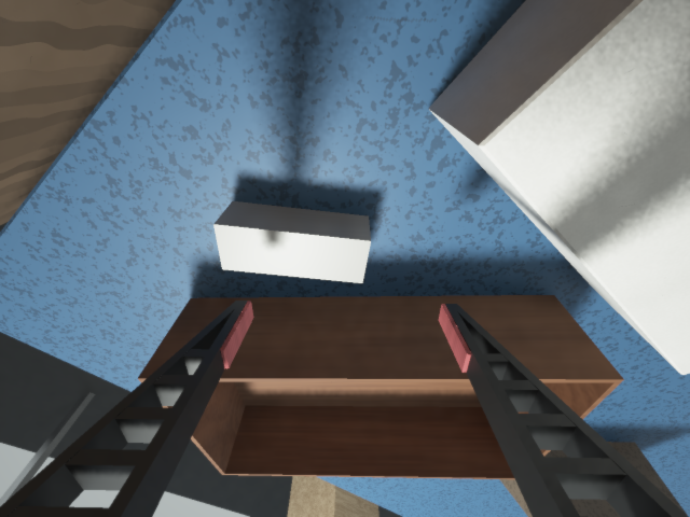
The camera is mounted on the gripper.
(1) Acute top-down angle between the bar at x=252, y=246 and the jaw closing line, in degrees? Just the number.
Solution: 6
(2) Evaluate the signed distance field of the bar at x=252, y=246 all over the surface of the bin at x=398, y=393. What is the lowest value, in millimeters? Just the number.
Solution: 31
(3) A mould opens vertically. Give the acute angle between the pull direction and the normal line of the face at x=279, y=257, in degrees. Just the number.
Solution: 0
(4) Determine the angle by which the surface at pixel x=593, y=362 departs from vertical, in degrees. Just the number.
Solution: 0
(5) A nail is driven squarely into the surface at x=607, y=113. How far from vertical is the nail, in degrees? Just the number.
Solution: 0
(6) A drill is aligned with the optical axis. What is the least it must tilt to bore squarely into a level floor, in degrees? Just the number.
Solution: 37
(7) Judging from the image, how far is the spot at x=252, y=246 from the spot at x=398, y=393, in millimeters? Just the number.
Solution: 185
